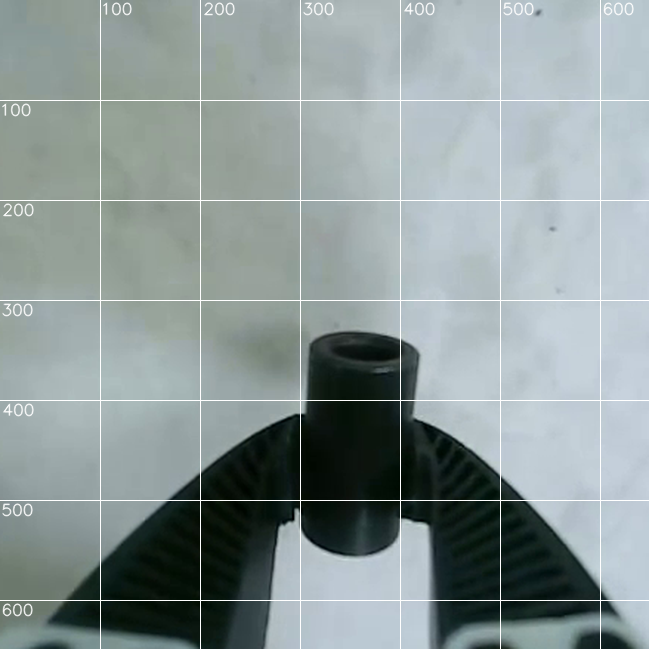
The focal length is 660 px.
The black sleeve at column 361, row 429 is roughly 0.8 inches across.
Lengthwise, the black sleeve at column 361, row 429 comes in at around 1.6 inches.
